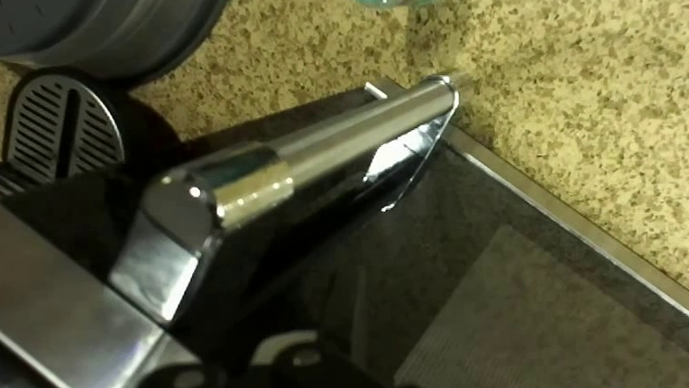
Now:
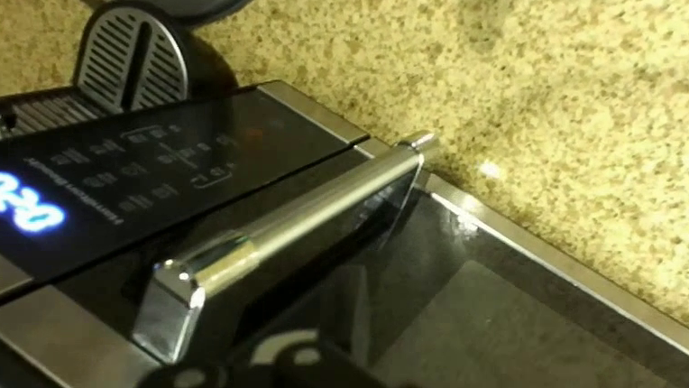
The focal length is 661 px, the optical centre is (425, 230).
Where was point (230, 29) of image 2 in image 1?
[168, 87]
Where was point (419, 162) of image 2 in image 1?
moved
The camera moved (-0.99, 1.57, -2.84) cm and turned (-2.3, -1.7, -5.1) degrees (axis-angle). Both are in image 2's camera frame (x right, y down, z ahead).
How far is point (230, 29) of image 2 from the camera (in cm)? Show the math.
Match in image 1: (168, 87)
Lens distortion: small
With the camera's turn undone = (168, 87) rotated by (2.3, 1.7, 5.1) degrees = (203, 39)
Disparity in x = 203 - 230 = -27 px
Pixels from centre = 203 - 425 = -222 px
Depth = (focal length · move right - pixels from centre · move ahead) / disparity = (661 · (-0.99) - (-222) · (-2.84)) / (-27) = (-654.39 - 630.48) / (-27) = -1284.87 / (-27) = 47.6 cm
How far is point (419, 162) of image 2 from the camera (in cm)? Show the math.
Match in image 1: it moved, so can't triangulate
Depth by eye ≈ 35.2 cm
